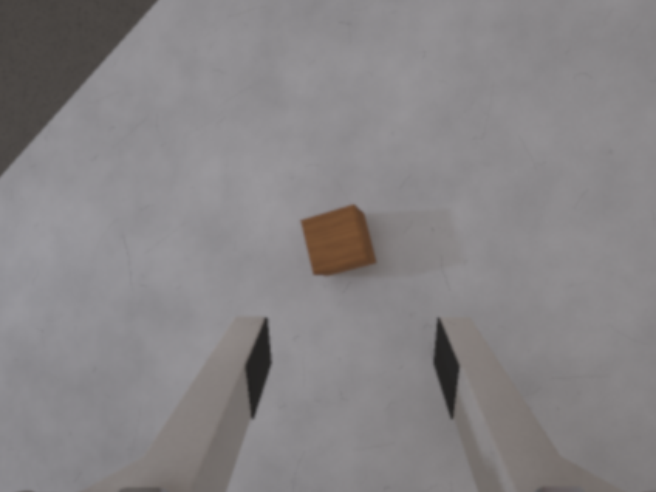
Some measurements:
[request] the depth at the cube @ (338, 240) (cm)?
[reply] The depth is 20.0 cm.
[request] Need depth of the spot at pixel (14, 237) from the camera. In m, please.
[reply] Estimated at 0.303 m.
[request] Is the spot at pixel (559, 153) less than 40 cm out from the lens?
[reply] yes
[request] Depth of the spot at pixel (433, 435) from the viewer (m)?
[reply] It's 0.205 m away.
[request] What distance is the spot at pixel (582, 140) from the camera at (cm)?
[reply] I'd say 19.8 cm.
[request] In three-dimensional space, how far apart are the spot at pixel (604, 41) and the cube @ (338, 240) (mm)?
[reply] roughly 172 mm
